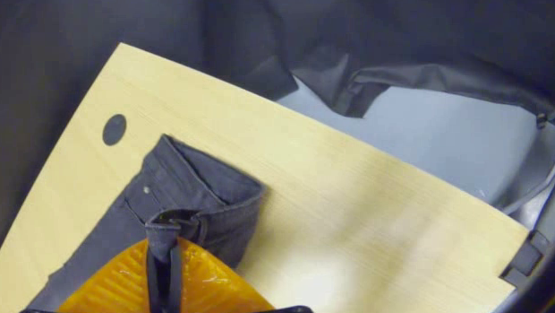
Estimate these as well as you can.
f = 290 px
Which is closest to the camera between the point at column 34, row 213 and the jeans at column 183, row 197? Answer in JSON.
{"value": "jeans at column 183, row 197"}
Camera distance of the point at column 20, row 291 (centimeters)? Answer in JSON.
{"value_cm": 36}
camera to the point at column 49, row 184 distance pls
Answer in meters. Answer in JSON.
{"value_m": 0.42}
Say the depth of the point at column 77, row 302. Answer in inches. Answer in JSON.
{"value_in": 3}
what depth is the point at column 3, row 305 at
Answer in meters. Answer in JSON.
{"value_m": 0.37}
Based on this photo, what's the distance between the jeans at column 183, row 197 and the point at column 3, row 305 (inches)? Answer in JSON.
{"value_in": 25}
